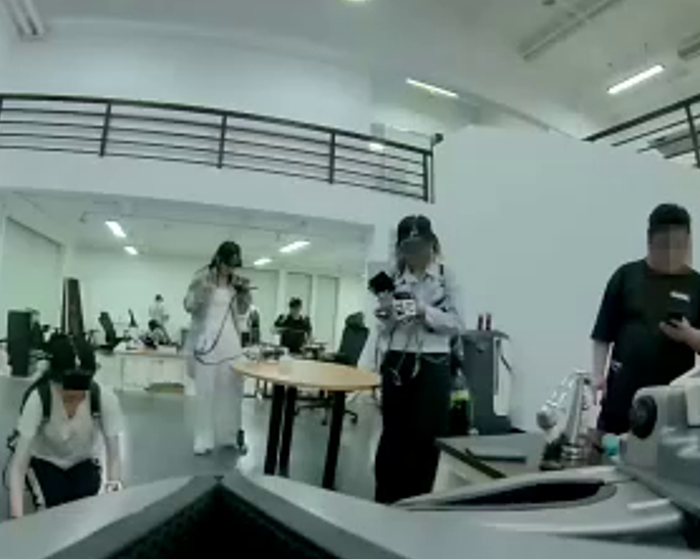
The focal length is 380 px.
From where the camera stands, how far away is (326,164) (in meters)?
5.268

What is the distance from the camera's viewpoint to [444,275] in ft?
6.792

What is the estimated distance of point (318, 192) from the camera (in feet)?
16.659

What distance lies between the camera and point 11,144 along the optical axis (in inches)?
133.48

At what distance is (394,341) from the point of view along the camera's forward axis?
205.5 centimetres

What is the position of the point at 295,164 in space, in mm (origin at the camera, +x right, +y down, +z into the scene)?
(-676, -1552, 5044)

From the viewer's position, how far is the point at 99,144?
3921 mm

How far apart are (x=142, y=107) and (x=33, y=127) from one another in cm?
148.3

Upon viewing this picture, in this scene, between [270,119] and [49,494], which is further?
[270,119]

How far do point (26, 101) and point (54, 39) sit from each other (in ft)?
3.626

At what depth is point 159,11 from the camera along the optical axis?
13.881 ft

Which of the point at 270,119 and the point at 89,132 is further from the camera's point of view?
the point at 270,119

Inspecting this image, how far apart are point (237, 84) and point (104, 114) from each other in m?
1.866

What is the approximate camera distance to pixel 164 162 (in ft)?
13.714

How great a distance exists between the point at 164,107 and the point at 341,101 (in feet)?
8.480

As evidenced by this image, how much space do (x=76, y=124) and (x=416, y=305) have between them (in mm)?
4648

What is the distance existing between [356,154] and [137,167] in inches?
119.99

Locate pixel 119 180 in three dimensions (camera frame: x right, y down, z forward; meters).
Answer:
(-2.685, -1.255, 3.908)

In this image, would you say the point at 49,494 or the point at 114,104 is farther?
the point at 114,104

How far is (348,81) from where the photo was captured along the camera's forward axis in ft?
18.557

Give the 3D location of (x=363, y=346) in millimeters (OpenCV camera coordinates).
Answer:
(160, 701, 4106)
